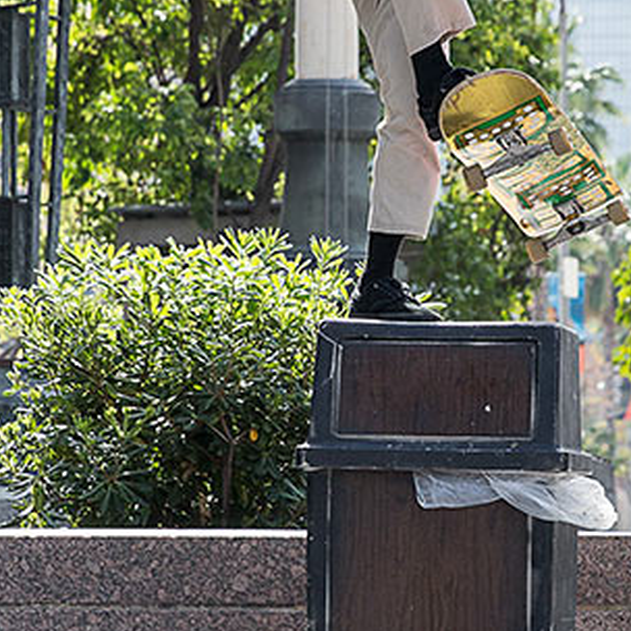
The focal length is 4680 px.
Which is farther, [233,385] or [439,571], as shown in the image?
[233,385]

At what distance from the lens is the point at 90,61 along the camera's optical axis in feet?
187

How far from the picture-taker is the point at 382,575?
984 cm

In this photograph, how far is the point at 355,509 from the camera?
32.3 ft

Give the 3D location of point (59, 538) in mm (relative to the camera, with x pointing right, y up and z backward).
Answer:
(-635, -553, -11604)

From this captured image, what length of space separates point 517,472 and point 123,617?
2.01 m

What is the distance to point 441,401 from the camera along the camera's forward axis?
9896mm

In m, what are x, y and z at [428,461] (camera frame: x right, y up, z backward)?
(0.23, -0.30, -9.72)

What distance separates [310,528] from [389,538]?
0.18 m

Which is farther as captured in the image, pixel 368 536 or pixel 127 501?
pixel 127 501

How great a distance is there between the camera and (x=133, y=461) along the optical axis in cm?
1349

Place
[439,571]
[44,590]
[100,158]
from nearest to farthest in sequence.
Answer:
[439,571] → [44,590] → [100,158]

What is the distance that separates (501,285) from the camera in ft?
190

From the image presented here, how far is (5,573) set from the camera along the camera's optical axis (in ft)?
38.2

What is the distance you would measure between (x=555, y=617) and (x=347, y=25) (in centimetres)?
1675

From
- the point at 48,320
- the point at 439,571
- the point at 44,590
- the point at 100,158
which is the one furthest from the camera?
the point at 100,158

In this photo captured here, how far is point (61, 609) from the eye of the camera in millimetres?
11588

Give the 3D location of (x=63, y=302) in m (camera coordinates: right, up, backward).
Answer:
(-0.74, 0.04, -13.80)

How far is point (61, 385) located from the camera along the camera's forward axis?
45.0ft

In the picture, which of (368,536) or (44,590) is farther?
(44,590)

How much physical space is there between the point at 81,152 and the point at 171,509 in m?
42.2

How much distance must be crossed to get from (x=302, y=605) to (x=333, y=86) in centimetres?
1422

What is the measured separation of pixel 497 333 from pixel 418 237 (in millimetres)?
1272
